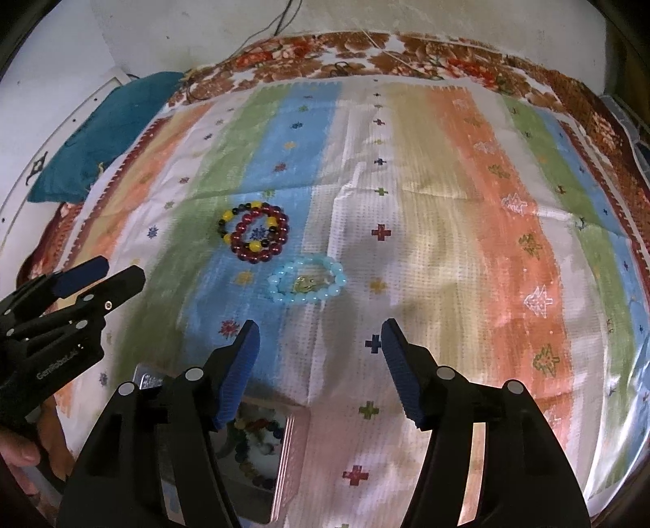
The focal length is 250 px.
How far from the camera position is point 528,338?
18.0cm

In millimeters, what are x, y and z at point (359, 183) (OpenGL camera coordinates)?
(43, 100, -293)

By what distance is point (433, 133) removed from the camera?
335 millimetres

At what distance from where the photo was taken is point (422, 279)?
0.754ft

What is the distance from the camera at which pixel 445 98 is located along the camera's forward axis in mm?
402

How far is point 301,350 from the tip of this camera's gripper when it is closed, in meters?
0.10

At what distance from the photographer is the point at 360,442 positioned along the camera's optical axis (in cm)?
16.2

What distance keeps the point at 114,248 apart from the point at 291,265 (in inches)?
13.13

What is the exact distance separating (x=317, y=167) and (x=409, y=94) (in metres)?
0.31

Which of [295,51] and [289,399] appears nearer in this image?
[289,399]

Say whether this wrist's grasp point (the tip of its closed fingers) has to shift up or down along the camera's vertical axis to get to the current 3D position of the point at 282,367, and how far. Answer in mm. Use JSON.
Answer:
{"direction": "down", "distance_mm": 56}

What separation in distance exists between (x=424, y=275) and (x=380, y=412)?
0.13 metres

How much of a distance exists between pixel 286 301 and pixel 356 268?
0.07 metres

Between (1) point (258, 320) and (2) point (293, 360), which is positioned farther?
(1) point (258, 320)

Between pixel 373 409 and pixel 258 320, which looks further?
pixel 258 320

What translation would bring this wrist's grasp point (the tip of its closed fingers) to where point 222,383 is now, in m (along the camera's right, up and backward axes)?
(-0.034, -0.002, 0.059)

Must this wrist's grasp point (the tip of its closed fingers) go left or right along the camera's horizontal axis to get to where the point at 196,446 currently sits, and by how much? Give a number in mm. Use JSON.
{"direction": "left", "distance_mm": 34}

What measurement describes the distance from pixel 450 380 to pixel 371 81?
0.62m

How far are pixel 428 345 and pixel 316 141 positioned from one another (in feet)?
1.06

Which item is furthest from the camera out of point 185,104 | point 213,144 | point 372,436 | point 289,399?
point 185,104

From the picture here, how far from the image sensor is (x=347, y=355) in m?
0.20

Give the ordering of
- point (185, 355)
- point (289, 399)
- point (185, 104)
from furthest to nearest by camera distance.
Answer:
point (185, 104), point (185, 355), point (289, 399)

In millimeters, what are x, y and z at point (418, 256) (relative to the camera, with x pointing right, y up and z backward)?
(95, 9, -239)

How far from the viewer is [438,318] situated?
0.21m

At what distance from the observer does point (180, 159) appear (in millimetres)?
407

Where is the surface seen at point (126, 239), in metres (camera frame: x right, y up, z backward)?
(-0.332, 0.043, -0.321)

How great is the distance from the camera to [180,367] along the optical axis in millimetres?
216
